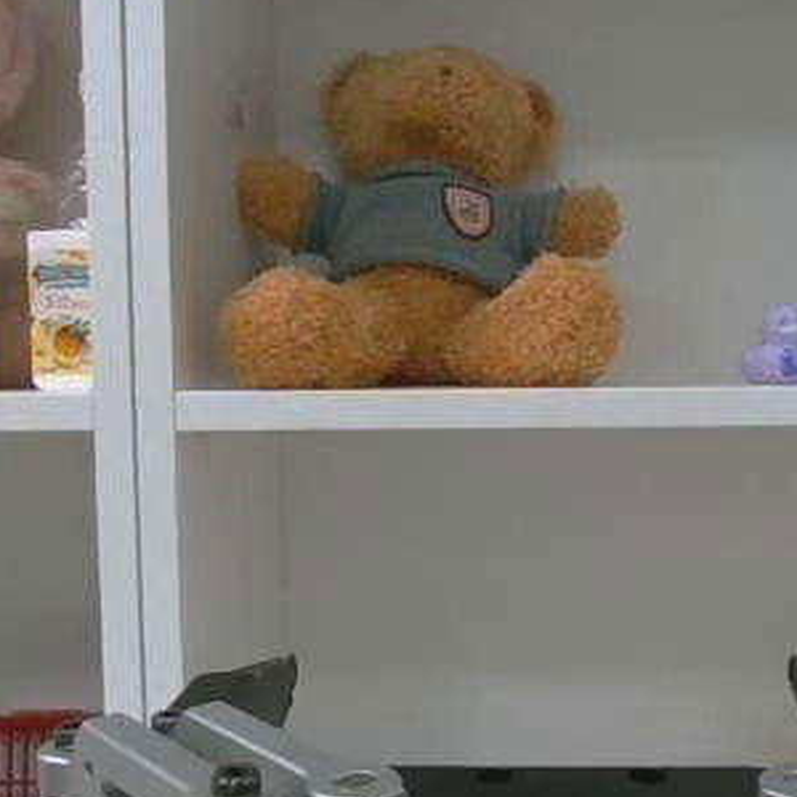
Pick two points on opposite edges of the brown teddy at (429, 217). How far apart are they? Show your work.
Actual span ≈ 22.1 cm
Edge pixels: (244, 219), (618, 215)
Apparent span = √((618 - 244)² + (219 - 215)²) = 374 px
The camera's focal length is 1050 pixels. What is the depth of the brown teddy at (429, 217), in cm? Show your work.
Depth = focal length · actual span / apparent span = 1050 · 22.1 / 374 = 62.0 cm
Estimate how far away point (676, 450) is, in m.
0.72
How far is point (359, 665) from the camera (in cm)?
73.9
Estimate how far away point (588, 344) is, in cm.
51.9
